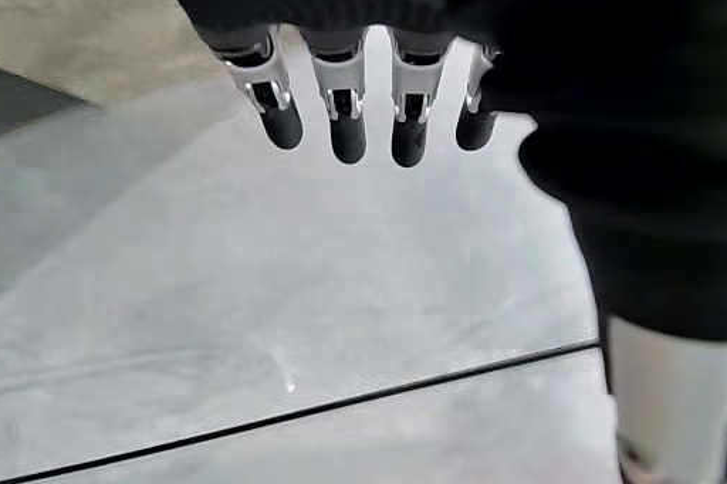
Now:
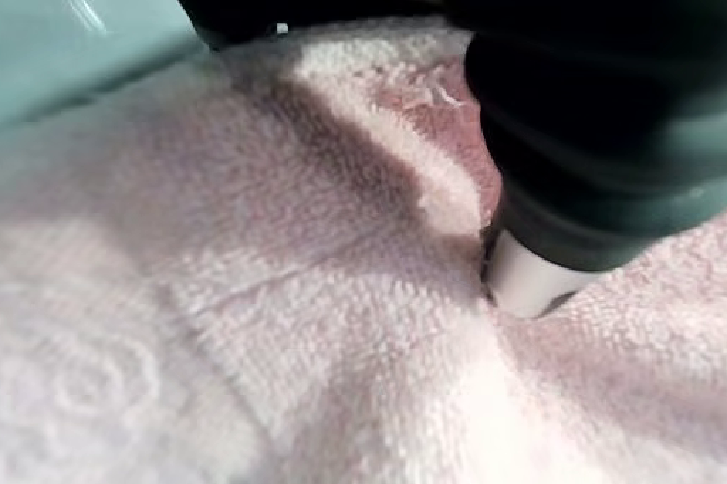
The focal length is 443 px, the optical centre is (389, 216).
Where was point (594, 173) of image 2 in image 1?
on the gripper
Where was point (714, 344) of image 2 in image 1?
out of view
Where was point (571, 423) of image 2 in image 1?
out of view
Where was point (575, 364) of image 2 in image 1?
out of view
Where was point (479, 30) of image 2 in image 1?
on the gripper
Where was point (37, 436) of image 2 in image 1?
out of view
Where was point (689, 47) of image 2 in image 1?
on the gripper
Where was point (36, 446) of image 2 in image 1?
out of view
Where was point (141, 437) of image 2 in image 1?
out of view
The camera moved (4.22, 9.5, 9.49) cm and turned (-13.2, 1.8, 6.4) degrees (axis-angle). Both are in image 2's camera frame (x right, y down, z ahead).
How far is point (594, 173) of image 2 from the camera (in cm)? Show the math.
In image 1: it moves with the camera, so can't triangulate
Estimated depth ≈ 6.1 cm
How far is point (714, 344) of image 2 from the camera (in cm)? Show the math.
In image 1: out of view, so can't triangulate
Estimated depth ≈ 9.8 cm
